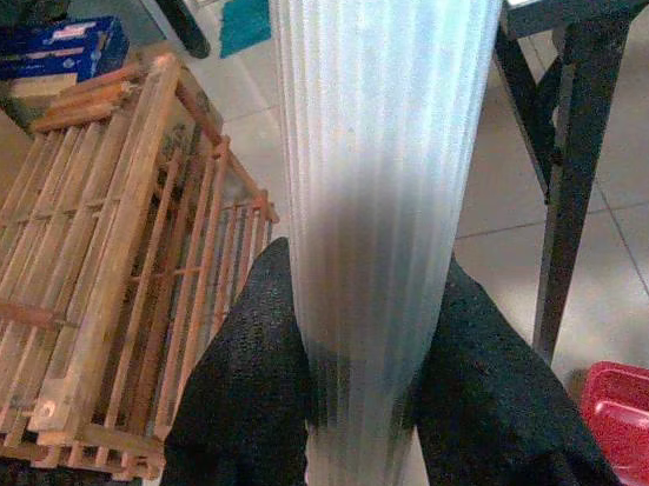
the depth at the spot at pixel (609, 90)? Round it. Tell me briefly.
Depth: 28 centimeters.
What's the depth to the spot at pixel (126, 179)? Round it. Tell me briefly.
Close to 63 centimeters.
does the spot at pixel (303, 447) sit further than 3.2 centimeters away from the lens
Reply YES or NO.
YES.
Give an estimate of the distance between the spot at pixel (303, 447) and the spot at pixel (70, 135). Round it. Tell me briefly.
About 82 centimeters, straight-line.
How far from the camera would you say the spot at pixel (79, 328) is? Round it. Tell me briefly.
53 centimeters.
